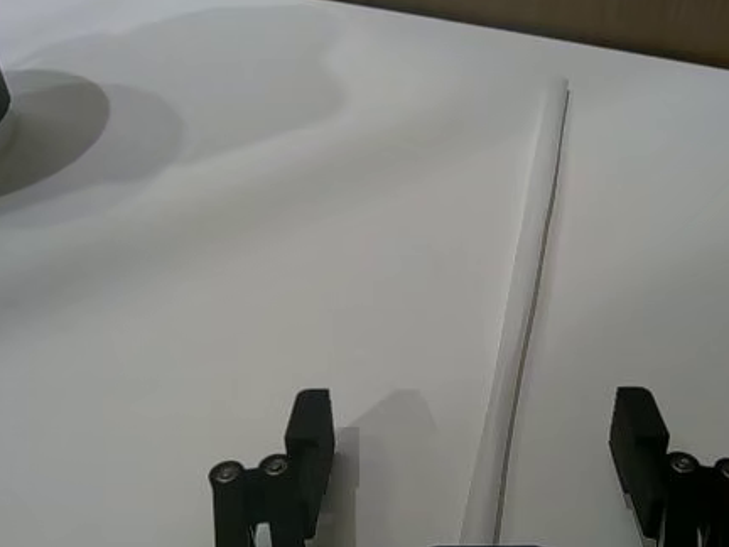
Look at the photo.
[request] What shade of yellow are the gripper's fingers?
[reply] The gripper's fingers are black, not yellow.
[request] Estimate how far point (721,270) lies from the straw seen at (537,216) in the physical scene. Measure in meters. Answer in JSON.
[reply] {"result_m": 0.07}
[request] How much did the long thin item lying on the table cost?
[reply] Can't tell from the photo
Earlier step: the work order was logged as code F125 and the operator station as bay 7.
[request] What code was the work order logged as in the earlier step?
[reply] F125
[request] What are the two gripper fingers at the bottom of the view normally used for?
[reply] Grasping and holding objects
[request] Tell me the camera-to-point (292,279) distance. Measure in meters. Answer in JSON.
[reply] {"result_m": 0.23}
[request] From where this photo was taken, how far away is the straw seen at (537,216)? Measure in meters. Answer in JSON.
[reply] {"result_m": 0.25}
